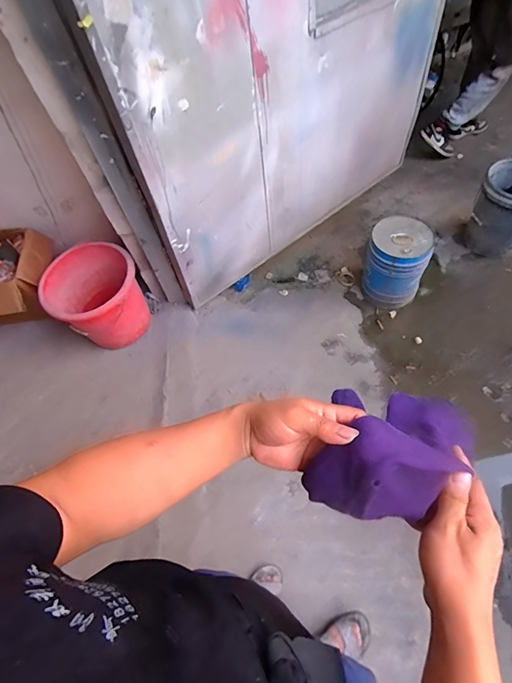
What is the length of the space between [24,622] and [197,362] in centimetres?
147.6

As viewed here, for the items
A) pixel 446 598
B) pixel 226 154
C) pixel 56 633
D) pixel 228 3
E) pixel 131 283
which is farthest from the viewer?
pixel 131 283

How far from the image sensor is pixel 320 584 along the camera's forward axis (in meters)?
1.220

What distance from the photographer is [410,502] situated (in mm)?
336

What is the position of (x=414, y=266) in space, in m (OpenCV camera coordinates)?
(0.708, -0.336, 1.672)

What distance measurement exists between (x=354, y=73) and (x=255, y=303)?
1093mm

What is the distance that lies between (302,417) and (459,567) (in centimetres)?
17.2

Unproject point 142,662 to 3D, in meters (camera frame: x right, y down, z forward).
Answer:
(-0.067, 0.189, 0.221)

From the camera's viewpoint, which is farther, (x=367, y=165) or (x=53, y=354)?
(x=367, y=165)

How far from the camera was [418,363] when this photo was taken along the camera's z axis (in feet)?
5.680

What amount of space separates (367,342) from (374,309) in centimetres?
23.4

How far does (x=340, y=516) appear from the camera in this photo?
1.295 m

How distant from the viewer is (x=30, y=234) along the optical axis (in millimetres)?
1648

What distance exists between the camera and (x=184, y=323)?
5.727 ft

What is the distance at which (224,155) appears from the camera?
52.44 inches

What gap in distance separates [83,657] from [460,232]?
8.205 feet

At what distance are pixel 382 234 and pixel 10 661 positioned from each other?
5.839 ft

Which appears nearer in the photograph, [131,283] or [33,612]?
[33,612]

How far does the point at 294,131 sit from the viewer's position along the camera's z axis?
1523 millimetres

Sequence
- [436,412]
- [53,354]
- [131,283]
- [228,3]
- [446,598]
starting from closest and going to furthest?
[446,598]
[436,412]
[228,3]
[131,283]
[53,354]

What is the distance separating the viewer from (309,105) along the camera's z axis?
1.486 meters

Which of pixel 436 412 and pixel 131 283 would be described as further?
pixel 131 283

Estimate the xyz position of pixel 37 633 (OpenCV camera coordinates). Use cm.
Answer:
(-11.9, 15.9, 20.3)
